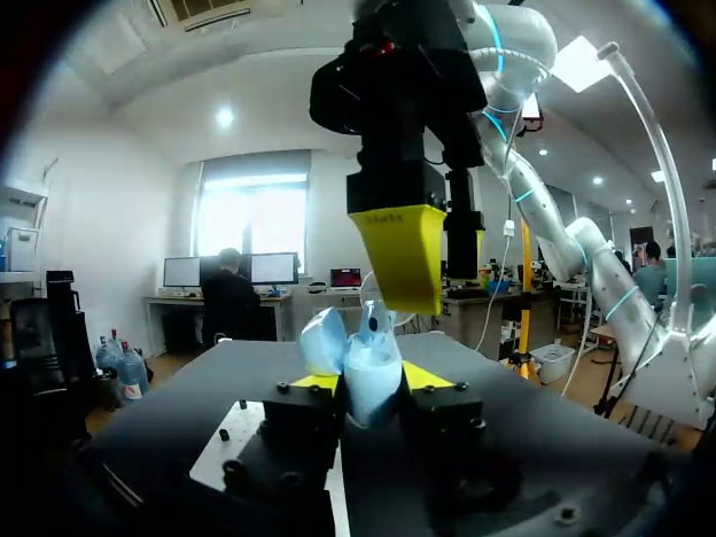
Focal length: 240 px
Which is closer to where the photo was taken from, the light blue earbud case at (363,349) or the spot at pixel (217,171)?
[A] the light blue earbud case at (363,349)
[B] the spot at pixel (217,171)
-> A
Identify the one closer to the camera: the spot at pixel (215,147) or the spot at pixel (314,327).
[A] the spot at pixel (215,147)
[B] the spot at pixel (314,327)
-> B
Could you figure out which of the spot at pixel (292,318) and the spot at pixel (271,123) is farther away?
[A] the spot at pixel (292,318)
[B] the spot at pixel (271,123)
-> A
